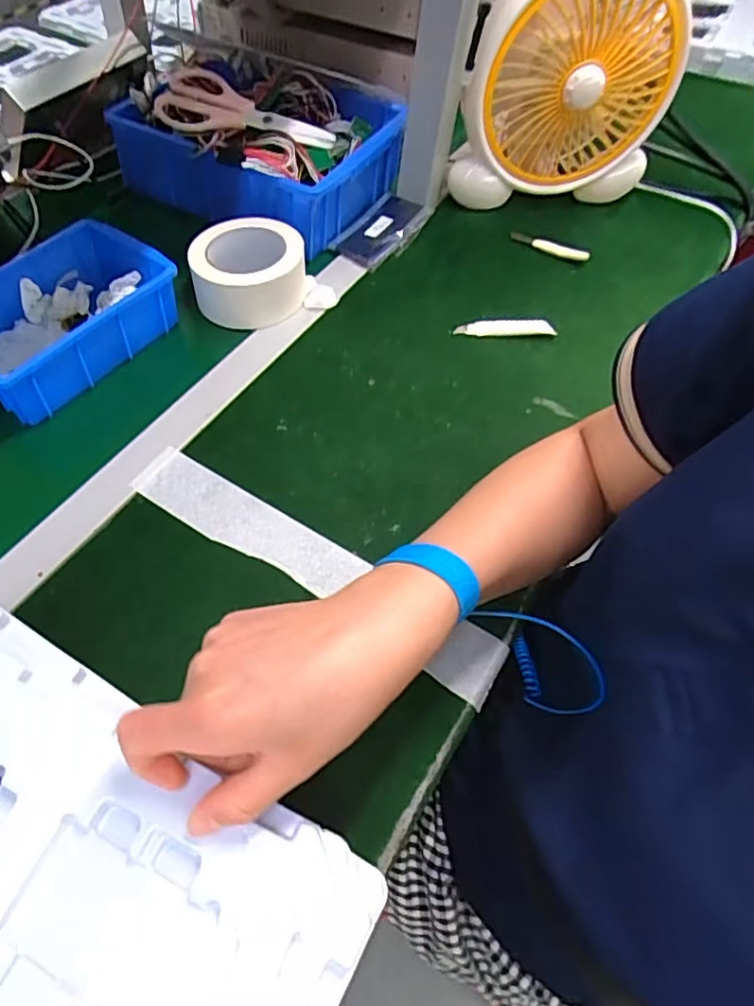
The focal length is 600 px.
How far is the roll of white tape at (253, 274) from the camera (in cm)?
60.0
